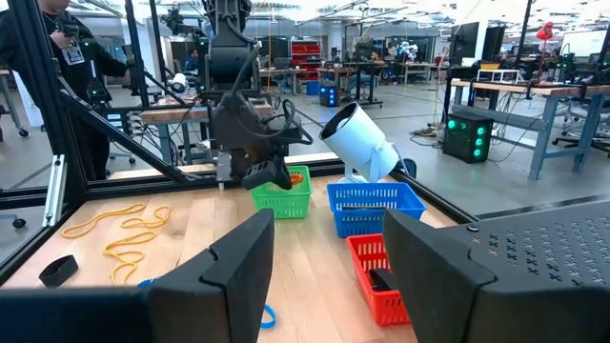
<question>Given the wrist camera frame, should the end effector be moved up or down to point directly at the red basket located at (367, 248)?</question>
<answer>down</answer>
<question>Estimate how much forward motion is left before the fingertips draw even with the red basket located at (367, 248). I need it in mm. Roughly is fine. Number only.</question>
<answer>261</answer>
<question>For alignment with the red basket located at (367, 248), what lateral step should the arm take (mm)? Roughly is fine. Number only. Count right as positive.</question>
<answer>+75</answer>
